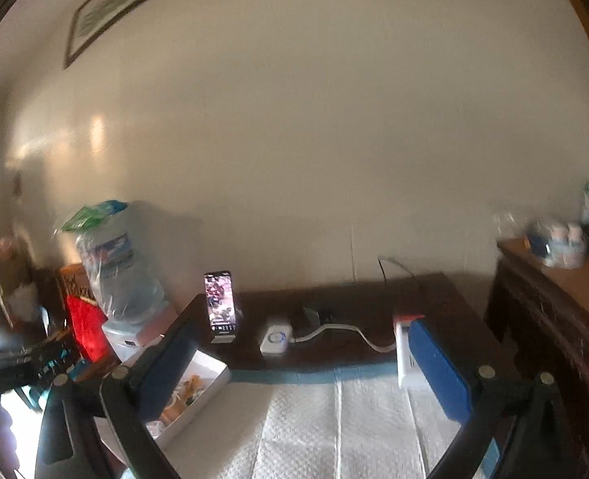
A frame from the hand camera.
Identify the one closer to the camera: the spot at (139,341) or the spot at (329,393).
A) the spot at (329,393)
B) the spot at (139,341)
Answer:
A
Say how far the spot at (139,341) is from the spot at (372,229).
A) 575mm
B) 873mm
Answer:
B
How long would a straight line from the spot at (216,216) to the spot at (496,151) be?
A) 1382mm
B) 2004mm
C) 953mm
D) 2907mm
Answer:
C
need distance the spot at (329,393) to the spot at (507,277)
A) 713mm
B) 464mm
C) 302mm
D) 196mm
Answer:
A
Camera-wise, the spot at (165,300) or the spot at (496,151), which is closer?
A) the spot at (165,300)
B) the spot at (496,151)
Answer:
B
